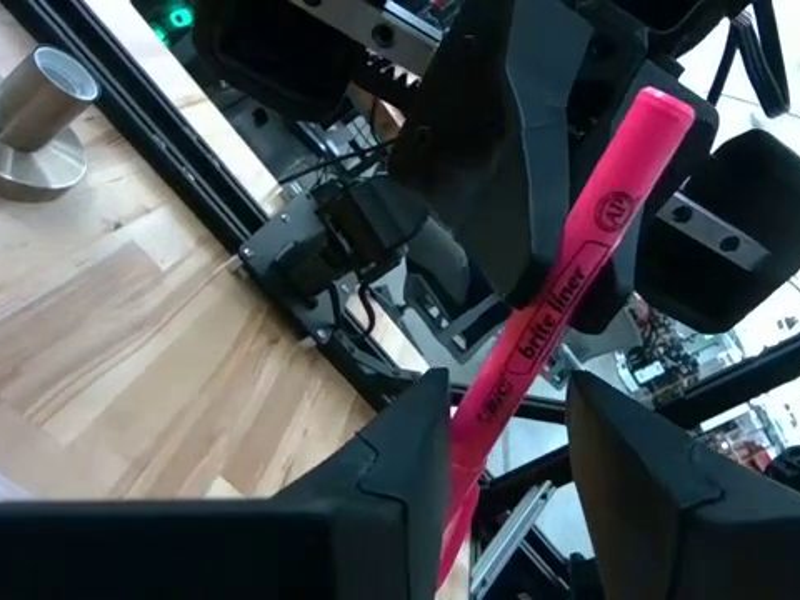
For the gripper to line up with the pink highlighter located at (659, 117), what vertical move in the gripper's frame is needed, in inches? Digits only. Use signs: + is up.
Answer:
+2.1
Would you say the pink highlighter located at (659, 117) is left or right of the gripper?
Answer:
right
